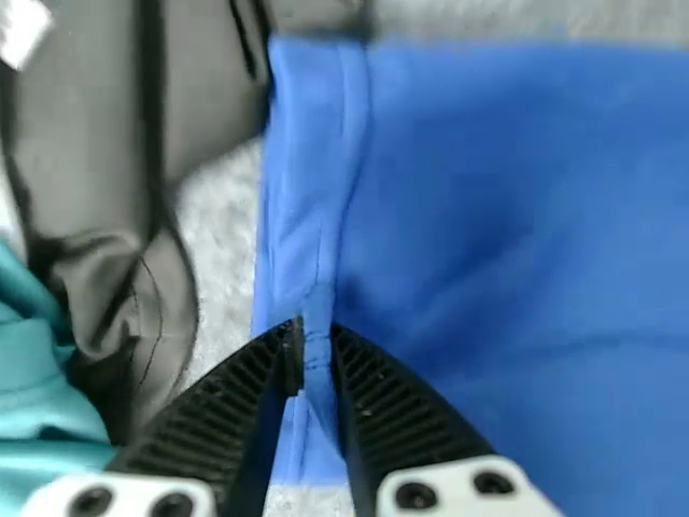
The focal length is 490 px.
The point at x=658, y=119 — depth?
0.120m.
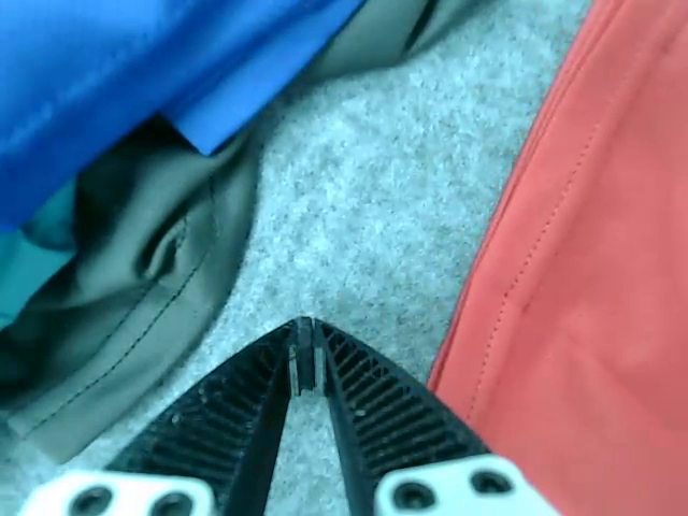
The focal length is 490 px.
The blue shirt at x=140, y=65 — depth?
0.094m.
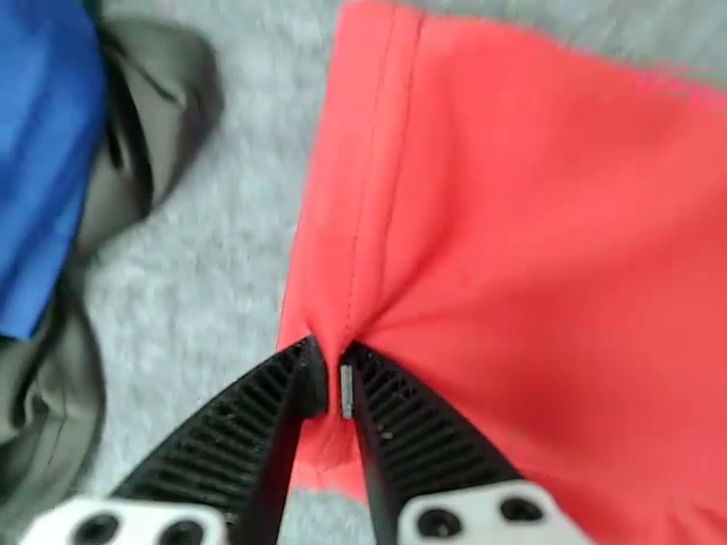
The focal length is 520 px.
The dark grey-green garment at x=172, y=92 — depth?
0.151m.
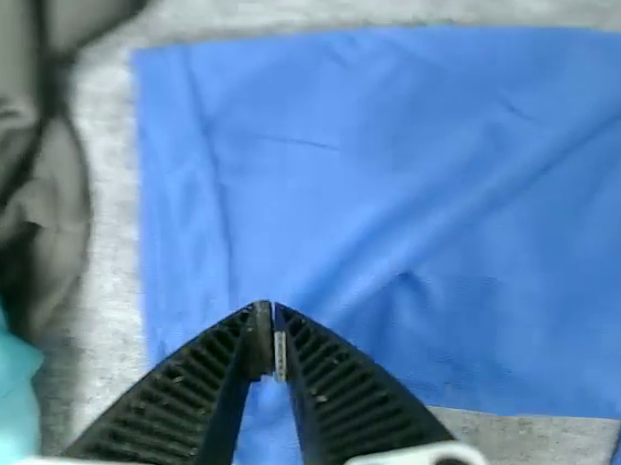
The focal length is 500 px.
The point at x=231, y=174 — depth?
0.179m.
